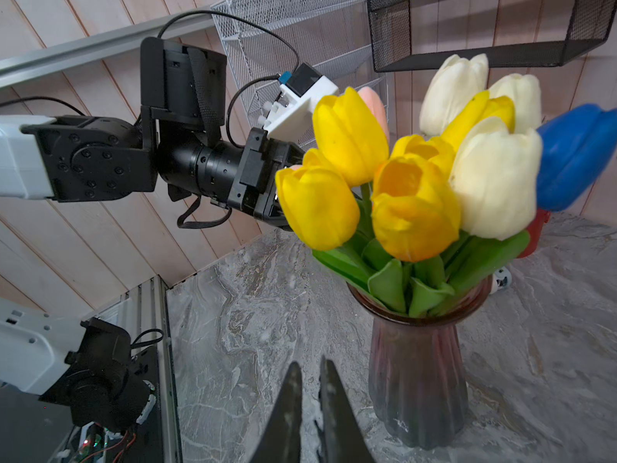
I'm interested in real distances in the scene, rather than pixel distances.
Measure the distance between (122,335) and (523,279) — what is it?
0.571 meters

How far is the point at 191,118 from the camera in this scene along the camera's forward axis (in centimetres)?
23.1

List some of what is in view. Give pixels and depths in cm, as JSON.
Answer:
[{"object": "vase", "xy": [414, 380], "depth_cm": 22.5}]

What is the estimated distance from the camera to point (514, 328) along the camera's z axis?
0.339 meters

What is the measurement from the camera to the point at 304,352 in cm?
39.8

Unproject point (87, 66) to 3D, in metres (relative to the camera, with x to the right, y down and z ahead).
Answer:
(-0.392, -0.273, 0.462)

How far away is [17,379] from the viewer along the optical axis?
26.7 centimetres

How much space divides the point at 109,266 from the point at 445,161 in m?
0.718

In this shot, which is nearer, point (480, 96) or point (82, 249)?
point (480, 96)

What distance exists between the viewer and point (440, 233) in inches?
3.57

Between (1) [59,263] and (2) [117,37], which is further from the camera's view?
(1) [59,263]

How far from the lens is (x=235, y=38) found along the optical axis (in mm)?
501

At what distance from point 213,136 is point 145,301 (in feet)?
1.683

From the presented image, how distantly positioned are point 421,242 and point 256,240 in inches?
23.44

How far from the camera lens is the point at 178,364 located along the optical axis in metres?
0.447

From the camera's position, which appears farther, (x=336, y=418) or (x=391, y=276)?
(x=391, y=276)

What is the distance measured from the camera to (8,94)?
1.412 feet

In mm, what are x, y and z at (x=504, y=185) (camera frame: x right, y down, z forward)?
(74, -16, 95)
